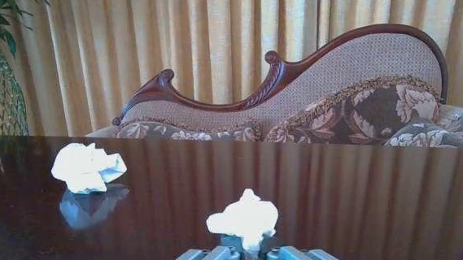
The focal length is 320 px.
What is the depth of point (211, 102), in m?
2.223
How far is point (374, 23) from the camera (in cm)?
187.5
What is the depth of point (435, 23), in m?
1.822
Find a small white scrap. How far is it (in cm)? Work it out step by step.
Position in the image: (83, 166)
Edge pixels: (66, 145), (104, 183)
Size in the image = √((104 − 66)² + (183 − 145)²) = 54 px
True size ≈ 5.3 cm
Distance from the camera = focal length × true size ÷ size in the image = 320 × 5.3 ÷ 54 = 31.4 cm
